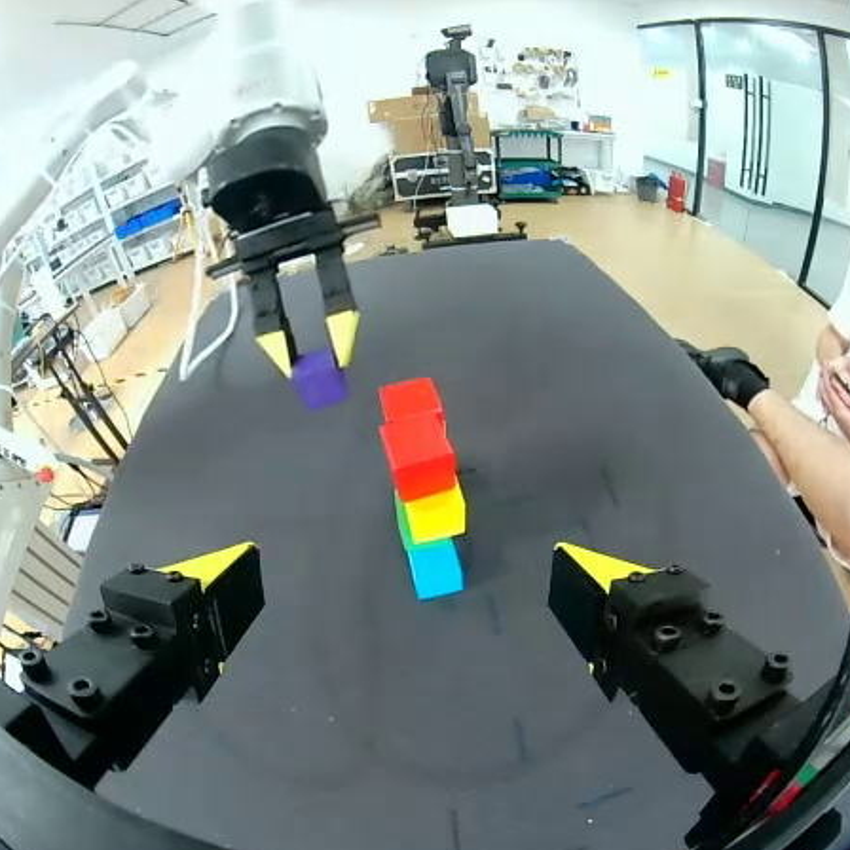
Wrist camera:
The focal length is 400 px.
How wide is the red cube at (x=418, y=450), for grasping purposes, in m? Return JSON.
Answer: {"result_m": 0.030}
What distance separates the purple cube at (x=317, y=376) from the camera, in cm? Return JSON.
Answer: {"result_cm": 26.0}
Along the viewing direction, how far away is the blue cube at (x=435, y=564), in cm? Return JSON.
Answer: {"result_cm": 23.7}
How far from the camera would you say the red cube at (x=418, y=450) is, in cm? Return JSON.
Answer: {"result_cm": 19.2}
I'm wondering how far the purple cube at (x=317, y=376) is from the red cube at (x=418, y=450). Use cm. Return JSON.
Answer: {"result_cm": 10.4}
